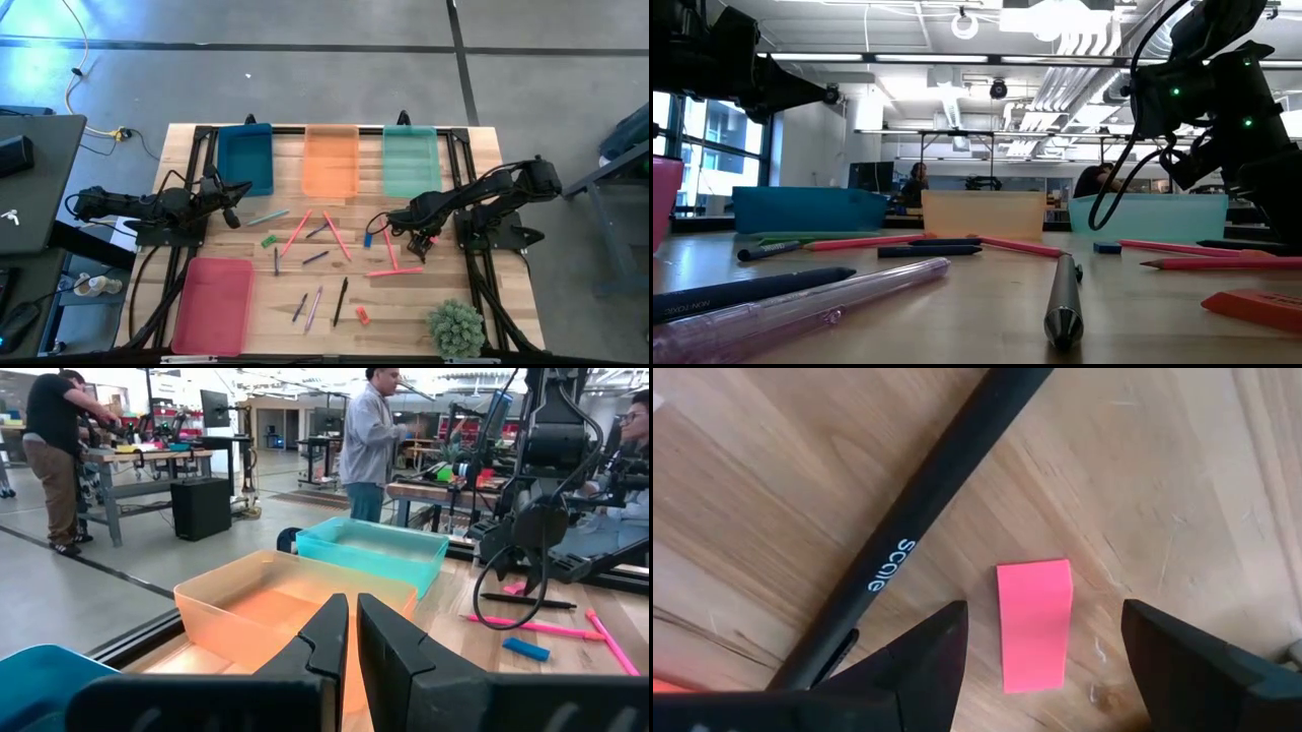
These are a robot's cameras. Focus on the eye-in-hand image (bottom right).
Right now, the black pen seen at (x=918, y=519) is 4.9 centimeters from the gripper tips.
